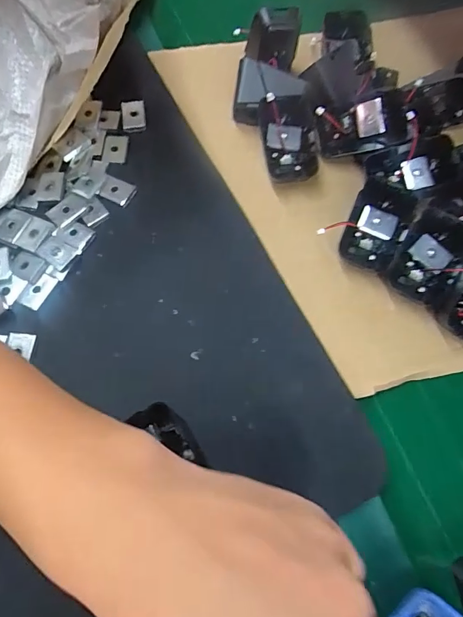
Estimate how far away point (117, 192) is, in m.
0.348
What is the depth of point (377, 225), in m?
0.320
